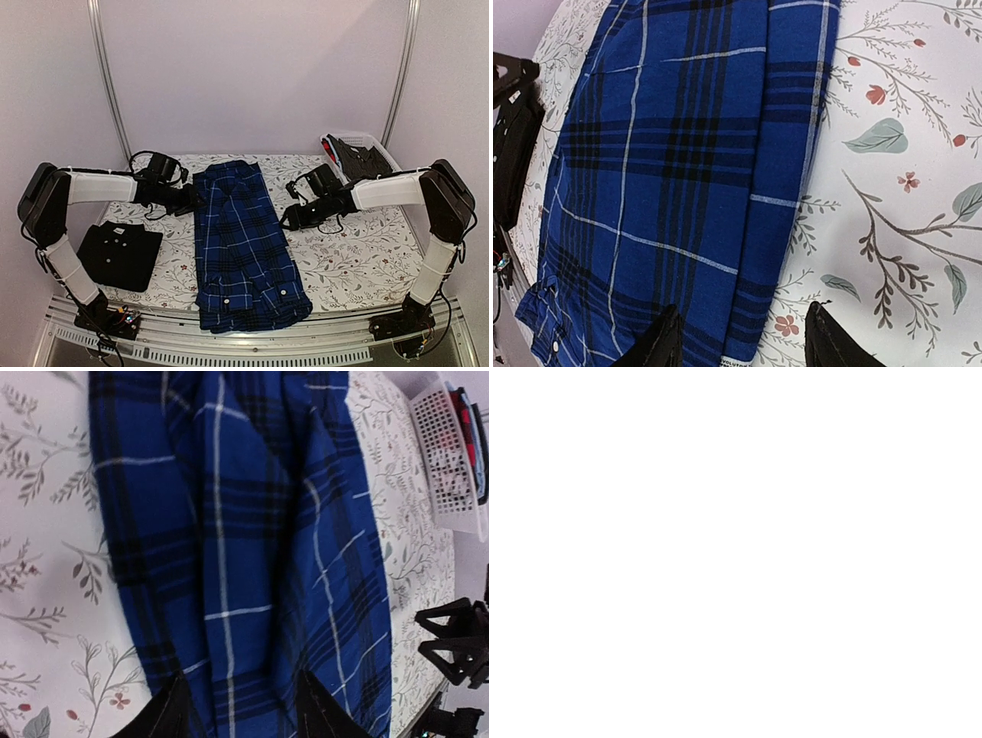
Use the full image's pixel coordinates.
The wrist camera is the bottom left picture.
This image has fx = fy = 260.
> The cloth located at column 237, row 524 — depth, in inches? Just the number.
6.1
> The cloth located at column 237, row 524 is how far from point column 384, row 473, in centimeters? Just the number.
27.0
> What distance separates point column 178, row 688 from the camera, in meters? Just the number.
0.079
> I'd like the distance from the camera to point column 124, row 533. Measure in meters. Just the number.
0.129
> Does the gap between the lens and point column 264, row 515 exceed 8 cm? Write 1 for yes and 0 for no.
1
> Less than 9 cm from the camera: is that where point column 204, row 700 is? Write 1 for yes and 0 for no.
0
